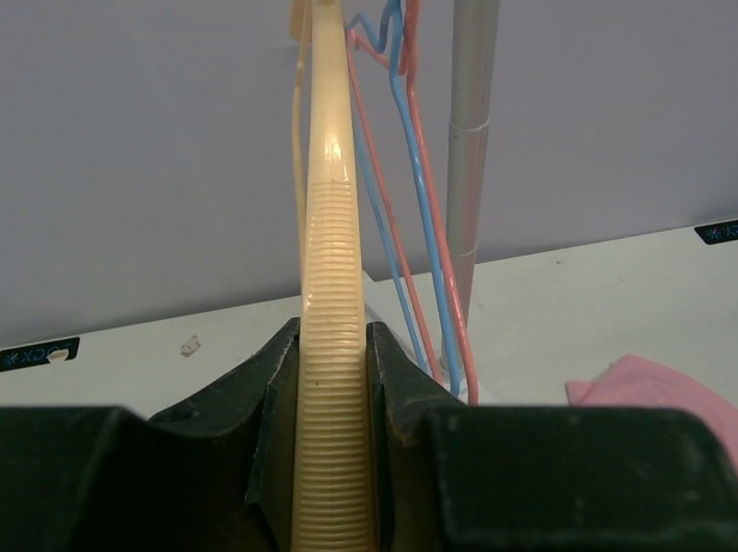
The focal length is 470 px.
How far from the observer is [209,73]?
40.2 centimetres

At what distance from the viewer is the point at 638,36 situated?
44.5cm

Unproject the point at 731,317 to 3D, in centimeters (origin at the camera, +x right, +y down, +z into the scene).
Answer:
(44.6, 5.1, 58.5)

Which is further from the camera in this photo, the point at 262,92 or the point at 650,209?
the point at 650,209

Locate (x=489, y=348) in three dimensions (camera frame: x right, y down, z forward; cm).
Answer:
(14.8, 8.9, 57.9)

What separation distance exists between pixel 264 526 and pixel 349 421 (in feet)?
0.11

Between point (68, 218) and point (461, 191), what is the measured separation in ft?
1.40

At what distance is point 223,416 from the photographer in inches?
2.93

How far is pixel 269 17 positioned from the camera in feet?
1.24

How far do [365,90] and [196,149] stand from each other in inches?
6.86

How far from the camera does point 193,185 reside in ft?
1.60

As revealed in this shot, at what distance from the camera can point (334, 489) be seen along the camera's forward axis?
10.4 cm

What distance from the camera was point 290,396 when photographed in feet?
0.36

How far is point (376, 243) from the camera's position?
614 mm

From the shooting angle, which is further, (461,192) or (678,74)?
(678,74)

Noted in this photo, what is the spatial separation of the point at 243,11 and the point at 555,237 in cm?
48.5

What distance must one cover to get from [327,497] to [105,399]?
1.866ft

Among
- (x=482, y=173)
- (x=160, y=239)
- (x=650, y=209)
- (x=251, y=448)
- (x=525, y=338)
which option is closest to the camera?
(x=251, y=448)

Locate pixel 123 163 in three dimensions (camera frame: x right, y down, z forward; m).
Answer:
(-0.240, -0.111, 0.450)

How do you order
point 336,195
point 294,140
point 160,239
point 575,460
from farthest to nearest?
point 160,239, point 294,140, point 336,195, point 575,460

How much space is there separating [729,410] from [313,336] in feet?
1.92

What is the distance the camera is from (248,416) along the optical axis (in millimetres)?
74
